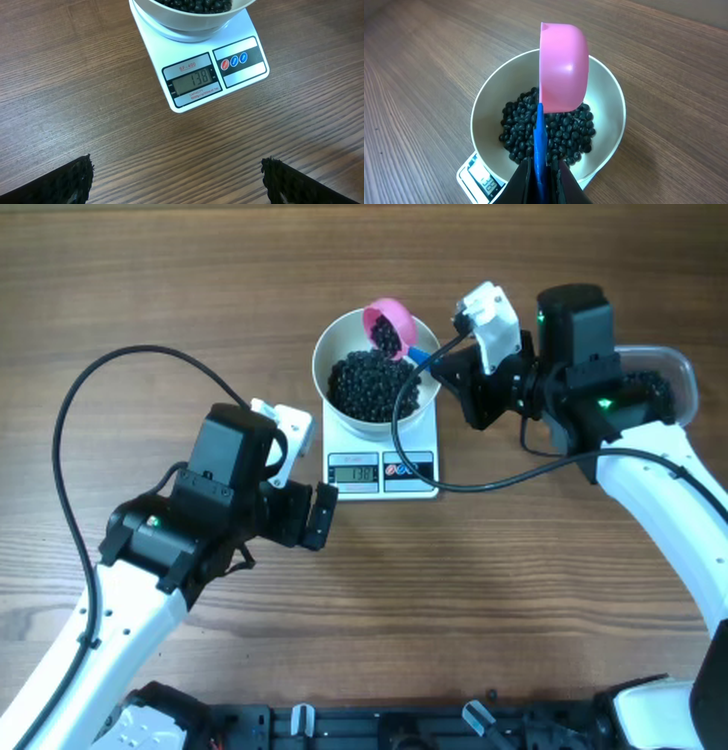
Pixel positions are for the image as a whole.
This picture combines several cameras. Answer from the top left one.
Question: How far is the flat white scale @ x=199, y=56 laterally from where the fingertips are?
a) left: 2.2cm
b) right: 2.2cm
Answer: b

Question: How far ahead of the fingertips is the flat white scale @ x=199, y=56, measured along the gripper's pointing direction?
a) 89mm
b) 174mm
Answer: b

